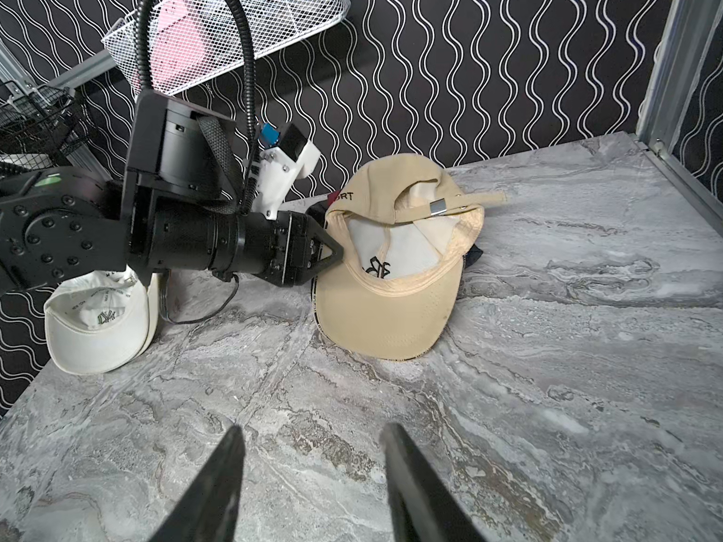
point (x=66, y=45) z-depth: 22.9 in
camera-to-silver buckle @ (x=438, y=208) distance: 17.5 in
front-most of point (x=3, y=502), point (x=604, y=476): point (x=604, y=476)
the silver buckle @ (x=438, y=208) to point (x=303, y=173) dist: 7.9 in
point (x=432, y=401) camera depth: 14.6 in
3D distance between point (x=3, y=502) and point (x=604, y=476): 29.7 in
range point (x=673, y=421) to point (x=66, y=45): 43.3 in
